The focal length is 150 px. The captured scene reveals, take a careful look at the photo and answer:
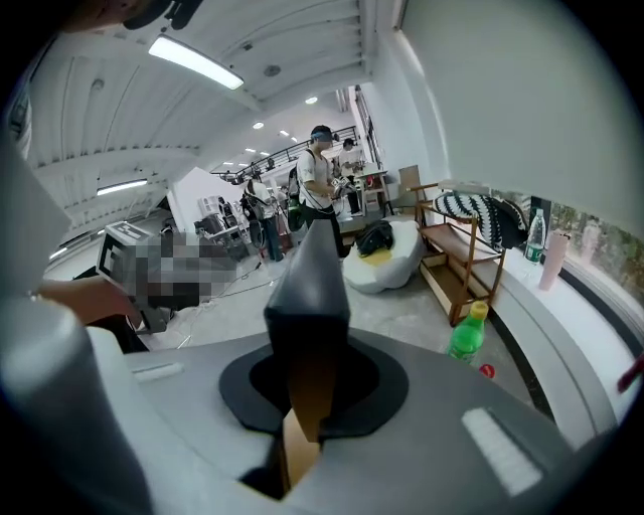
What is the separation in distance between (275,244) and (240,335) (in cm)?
172.7

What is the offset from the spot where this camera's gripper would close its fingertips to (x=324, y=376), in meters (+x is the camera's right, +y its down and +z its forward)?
(0.008, 0.013, -0.038)

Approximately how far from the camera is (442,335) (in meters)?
0.731

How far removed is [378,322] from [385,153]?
311.9 centimetres

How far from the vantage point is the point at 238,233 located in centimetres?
349.3

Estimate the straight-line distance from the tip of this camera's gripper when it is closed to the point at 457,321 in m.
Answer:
1.111

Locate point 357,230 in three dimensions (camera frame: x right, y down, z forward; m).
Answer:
(0.578, -0.369, 2.434)

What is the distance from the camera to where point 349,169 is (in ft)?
8.800

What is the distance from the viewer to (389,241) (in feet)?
4.841

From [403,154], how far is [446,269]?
1.639m

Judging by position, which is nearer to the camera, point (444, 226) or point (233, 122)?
point (444, 226)

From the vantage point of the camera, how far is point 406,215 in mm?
1671

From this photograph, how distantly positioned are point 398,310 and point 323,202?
122.2 cm

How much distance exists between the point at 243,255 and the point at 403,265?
3.607 meters

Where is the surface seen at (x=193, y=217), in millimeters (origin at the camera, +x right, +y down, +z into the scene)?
(-4153, -1154, 4006)

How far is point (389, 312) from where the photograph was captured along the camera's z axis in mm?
1045

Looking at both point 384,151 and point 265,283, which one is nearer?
point 265,283

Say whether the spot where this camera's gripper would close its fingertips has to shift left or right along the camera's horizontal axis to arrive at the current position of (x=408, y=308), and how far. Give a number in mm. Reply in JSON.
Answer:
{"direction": "right", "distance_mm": 651}

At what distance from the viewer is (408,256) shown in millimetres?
1050

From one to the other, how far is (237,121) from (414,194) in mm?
3423

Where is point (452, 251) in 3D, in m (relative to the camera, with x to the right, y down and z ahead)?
(0.737, -0.008, 0.711)

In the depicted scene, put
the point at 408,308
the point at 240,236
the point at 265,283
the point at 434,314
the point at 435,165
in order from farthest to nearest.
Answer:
the point at 240,236, the point at 265,283, the point at 435,165, the point at 408,308, the point at 434,314

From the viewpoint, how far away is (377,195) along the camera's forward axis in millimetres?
2989

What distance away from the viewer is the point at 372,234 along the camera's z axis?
57.38 inches

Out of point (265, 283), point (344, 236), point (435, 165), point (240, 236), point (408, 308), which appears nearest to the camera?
point (408, 308)

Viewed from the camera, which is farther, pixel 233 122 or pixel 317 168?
pixel 233 122

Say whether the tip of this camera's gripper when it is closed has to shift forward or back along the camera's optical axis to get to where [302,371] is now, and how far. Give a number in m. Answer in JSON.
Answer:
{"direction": "back", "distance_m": 0.038}
